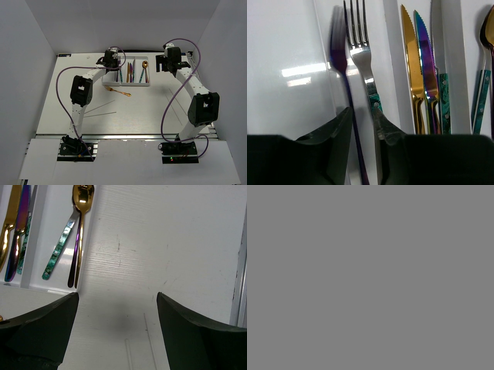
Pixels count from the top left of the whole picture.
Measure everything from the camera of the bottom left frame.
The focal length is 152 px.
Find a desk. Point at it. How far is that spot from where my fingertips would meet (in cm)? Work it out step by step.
Where the fingertips would meet: pixel (117, 296), depth ≈ 14.9 cm
Desk: pixel (173, 243), depth ≈ 32.8 cm
Ahead = object depth - fingertip depth = 32.8 - 14.9 = 17.9 cm
Right of the fingertips ≈ 11.6 cm
Down from the fingertips ≈ -9.7 cm
Straight-line distance = √(ahead² + right² + down²) = √(17.9² + 11.6² + (-9.7)²) = 23.4 cm
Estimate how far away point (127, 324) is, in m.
0.321
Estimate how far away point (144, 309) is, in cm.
32.4
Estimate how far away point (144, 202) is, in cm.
32.2
